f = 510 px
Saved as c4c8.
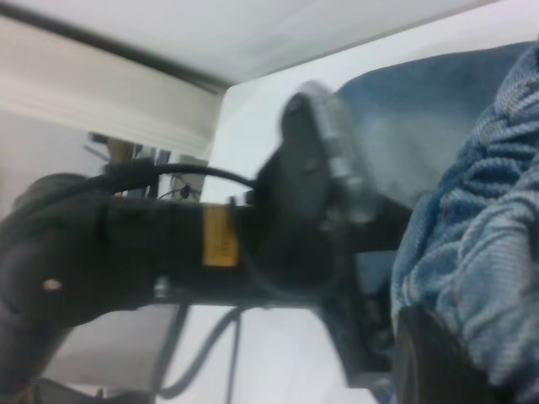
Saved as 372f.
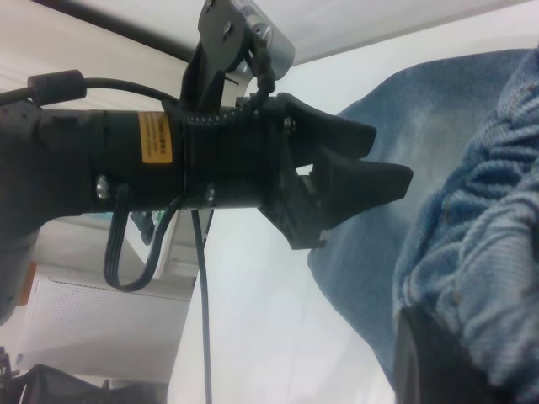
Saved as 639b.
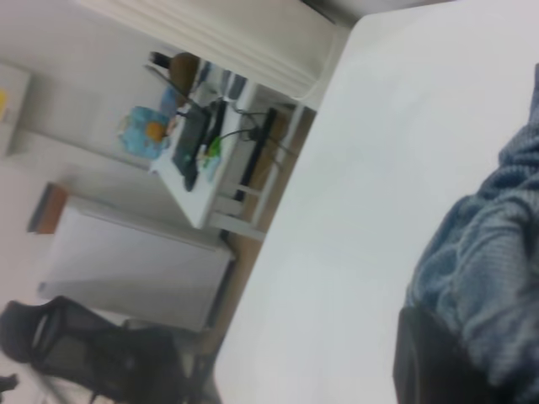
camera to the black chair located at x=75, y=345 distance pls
255.0 centimetres
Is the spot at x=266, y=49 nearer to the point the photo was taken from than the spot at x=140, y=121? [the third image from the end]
yes
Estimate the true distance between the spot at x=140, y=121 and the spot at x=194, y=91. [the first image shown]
11.9 centimetres
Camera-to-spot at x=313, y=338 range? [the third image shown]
57.6 centimetres
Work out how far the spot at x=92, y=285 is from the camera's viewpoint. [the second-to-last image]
285.8 centimetres
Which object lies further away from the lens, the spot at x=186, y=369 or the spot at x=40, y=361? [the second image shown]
the spot at x=40, y=361
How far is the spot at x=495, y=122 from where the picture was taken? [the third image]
44.3 centimetres
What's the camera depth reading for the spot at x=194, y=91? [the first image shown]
99.8 centimetres
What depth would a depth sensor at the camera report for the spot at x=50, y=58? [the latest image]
267.2 centimetres
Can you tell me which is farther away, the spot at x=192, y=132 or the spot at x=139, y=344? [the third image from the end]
the spot at x=139, y=344
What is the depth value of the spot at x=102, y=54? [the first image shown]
92.5 centimetres
